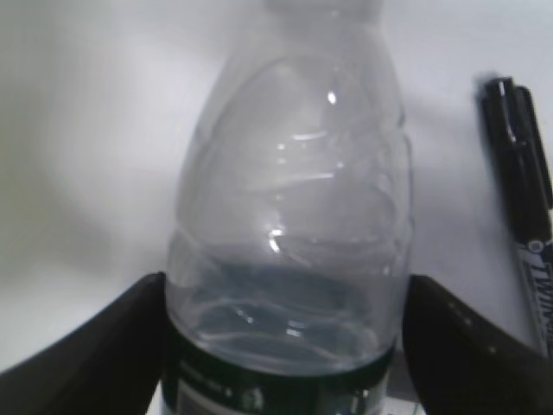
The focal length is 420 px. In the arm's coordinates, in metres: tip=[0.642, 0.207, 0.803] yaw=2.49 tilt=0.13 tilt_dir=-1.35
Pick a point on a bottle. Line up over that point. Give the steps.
Bottle: pixel (287, 272)
Where the gripper would land: (287, 308)
Offset right in the image ≈ -0.001 m
Offset up in the image ≈ 0.007 m
Image right, in the arm's axes = (cos(yaw), sin(yaw)) = (cos(2.49), sin(2.49)) = (-0.795, 0.606)
Image up, in the arm's axes = (-sin(yaw), cos(yaw)) = (-0.606, -0.795)
Move = offset right * image right + offset up * image up = -0.001 * (-0.795, 0.606) + 0.007 * (-0.606, -0.795) = (-0.003, -0.006) m
New position = tip + move = (0.642, 0.207) + (-0.003, -0.006) = (0.639, 0.201) m
Distance to move = sqrt((-0.003)^2 + (-0.006)^2) = 0.007 m
Lined up already (within 0.02 m)? 0.007 < 0.02, so yes
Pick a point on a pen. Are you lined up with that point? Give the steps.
Pen: pixel (507, 107)
Where the gripper would land: (287, 308)
Offset right in the image ≈ 0.058 m
Offset up in the image ≈ 0.057 m
Image right, in the arm's axes = (cos(yaw), sin(yaw)) = (cos(2.49), sin(2.49)) = (-0.795, 0.606)
Image up, in the arm's axes = (-sin(yaw), cos(yaw)) = (-0.606, -0.795)
Move = offset right * image right + offset up * image up = 0.058 * (-0.795, 0.606) + 0.057 * (-0.606, -0.795) = (-0.081, -0.010) m
New position = tip + move = (0.642, 0.207) + (-0.081, -0.010) = (0.561, 0.197) m
Distance to move = sqrt((-0.081)^2 + (-0.010)^2) = 0.082 m
Lined up (within 0.02 m)? 0.082 >= 0.02, so no
